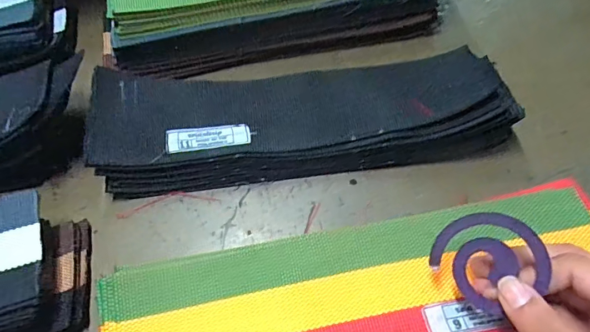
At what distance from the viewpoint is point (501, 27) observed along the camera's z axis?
411 mm

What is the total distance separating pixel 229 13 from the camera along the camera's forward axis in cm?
37.1

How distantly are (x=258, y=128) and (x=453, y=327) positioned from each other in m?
0.188

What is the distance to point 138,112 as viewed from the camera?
33.2 cm

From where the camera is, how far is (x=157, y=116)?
0.333m

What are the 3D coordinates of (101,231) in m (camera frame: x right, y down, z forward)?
(-0.139, 0.047, 0.317)

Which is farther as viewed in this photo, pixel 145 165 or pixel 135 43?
pixel 135 43

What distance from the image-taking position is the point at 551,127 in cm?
34.8

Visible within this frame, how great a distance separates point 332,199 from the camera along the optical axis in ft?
1.069

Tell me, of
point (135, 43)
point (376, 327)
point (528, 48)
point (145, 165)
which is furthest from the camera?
point (528, 48)

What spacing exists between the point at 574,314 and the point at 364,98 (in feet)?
0.645

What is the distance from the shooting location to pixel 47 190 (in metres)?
0.338

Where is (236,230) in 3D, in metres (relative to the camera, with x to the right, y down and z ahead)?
(-0.042, 0.046, 0.314)

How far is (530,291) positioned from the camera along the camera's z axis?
0.210 meters

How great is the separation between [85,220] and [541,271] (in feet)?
0.958

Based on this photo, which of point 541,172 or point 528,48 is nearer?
point 541,172

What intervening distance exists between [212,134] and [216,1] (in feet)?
0.393

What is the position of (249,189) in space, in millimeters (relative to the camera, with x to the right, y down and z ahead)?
(-35, 17, 332)

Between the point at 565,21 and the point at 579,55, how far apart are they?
47mm

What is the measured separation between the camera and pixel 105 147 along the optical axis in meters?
0.314

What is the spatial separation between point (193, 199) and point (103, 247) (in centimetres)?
7.0

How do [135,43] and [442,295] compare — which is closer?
[442,295]

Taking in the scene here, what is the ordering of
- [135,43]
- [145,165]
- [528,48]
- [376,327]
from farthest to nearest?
[528,48]
[135,43]
[145,165]
[376,327]
